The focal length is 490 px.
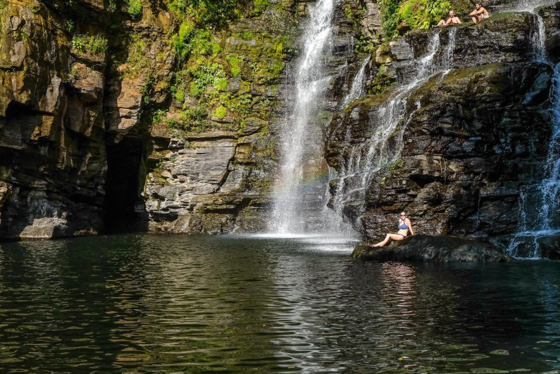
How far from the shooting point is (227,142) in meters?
29.0

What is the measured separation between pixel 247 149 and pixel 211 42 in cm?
779

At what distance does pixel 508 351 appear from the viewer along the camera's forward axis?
6.14 m

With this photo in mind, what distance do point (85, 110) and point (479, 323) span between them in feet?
79.2

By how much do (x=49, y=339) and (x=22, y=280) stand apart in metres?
5.75

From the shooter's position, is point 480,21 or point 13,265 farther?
point 480,21

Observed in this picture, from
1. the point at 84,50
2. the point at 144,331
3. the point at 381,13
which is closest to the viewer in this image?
the point at 144,331

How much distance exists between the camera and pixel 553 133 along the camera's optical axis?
18609 millimetres

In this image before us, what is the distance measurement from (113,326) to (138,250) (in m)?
11.9

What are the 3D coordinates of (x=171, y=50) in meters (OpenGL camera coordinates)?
(-6.66, 8.32, -30.11)

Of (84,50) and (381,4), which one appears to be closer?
(84,50)

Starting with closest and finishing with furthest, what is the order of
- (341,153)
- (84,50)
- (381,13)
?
(341,153) → (84,50) → (381,13)

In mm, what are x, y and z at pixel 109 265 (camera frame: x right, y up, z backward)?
(-5087, -2339, -14695)

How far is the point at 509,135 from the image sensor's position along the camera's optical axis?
1838cm

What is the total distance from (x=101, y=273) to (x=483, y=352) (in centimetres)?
1004

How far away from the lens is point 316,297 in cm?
961

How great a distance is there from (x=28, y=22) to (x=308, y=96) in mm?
15192

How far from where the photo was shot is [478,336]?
22.4 ft

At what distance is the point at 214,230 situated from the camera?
90.4 feet

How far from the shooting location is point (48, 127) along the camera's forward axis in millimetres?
23875

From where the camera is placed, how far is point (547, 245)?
591 inches

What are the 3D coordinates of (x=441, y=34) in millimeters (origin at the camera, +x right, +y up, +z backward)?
(7692, 7252, -23453)

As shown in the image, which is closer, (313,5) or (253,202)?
(253,202)
